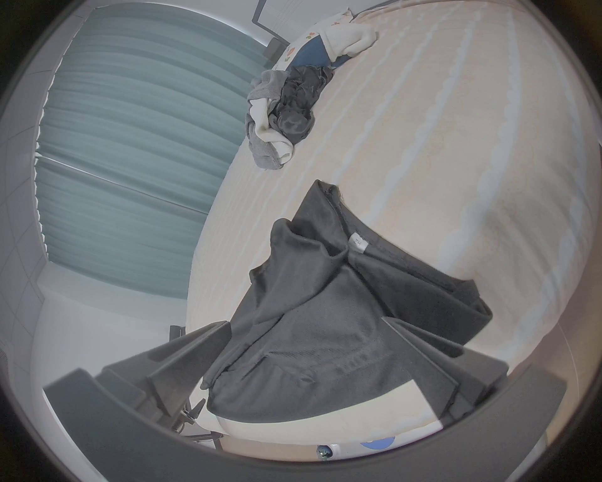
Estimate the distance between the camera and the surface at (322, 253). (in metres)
Roughly 0.157 meters

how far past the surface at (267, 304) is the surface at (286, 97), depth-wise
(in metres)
Roughly 0.071 meters

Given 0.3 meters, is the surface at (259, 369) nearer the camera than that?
Yep

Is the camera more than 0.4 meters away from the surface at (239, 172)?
Yep

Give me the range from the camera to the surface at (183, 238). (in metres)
Roughly 1.661 meters

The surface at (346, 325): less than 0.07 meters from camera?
Nope

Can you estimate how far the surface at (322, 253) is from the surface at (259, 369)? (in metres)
Roughly 0.203 meters

